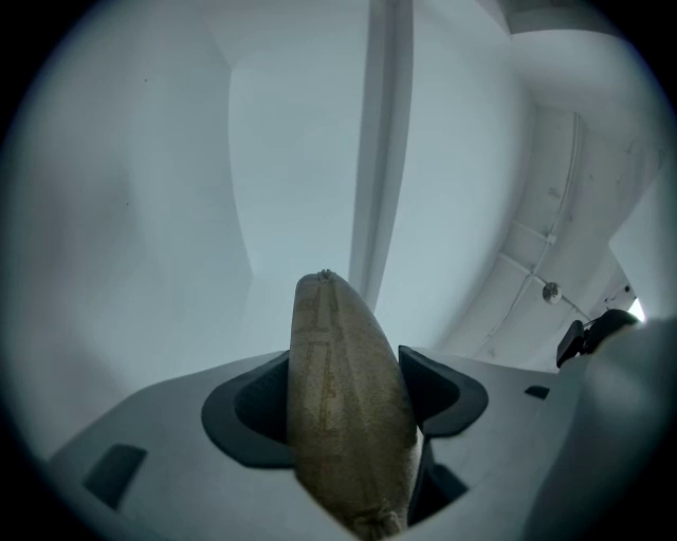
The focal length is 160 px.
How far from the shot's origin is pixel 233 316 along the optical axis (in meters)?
0.961

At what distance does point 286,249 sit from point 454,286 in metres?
1.493

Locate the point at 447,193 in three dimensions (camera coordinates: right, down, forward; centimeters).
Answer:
(58.5, -43.7, 75.9)

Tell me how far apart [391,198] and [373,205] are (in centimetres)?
12.8

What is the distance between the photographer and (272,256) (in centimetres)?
81.8

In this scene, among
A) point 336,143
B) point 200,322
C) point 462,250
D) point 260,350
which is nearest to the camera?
point 336,143

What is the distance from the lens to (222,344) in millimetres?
1078

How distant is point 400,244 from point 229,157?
3.024 ft

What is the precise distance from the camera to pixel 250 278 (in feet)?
2.775

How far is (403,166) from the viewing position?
61.0 centimetres

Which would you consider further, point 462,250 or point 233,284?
point 462,250

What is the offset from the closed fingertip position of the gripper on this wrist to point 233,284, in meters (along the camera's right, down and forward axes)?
(-0.491, 0.006, 0.506)

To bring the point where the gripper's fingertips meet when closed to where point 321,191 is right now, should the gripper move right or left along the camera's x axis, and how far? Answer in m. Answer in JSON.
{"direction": "left", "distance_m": 0.118}

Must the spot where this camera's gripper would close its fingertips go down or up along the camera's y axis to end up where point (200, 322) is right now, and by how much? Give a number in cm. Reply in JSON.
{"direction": "down", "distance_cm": 30.5}

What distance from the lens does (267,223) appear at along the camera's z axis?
716mm

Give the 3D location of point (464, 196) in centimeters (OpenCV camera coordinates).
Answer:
(75.0, -46.9, 80.3)

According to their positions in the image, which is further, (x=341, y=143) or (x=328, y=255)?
(x=328, y=255)

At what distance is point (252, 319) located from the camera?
1025 millimetres

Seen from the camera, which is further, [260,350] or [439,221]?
[260,350]

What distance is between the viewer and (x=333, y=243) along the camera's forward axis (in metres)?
0.886

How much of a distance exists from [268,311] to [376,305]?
74.5 centimetres

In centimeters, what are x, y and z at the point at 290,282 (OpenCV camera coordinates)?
(-32.7, 7.0, 94.6)

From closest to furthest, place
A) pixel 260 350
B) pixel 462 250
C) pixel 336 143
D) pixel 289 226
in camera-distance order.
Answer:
pixel 336 143, pixel 289 226, pixel 462 250, pixel 260 350

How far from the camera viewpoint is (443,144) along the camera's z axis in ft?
1.934

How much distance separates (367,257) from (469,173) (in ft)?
2.704

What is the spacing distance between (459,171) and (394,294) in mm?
875

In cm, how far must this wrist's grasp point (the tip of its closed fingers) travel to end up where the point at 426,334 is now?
210.4
